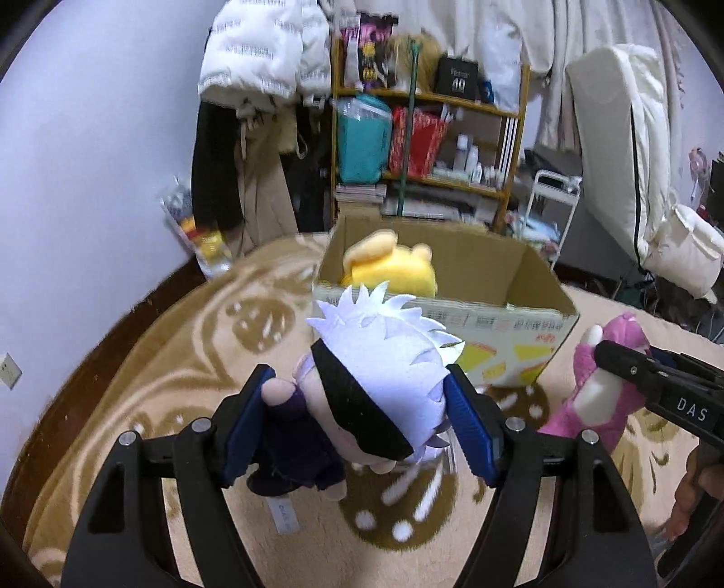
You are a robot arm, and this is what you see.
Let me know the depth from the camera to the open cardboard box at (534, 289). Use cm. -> 28.6 cm
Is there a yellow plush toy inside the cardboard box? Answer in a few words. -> Yes, there is.
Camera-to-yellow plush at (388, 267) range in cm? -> 19.2 cm
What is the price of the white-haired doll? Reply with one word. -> Unknown
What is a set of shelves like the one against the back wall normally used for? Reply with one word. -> Storage
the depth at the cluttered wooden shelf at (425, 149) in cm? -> 88.6 cm
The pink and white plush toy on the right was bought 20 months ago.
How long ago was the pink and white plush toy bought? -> The pink and white plush toy was bought 20 months ago.
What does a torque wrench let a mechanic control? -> It lets a mechanic control how tightly a bolt or nut is fastened.
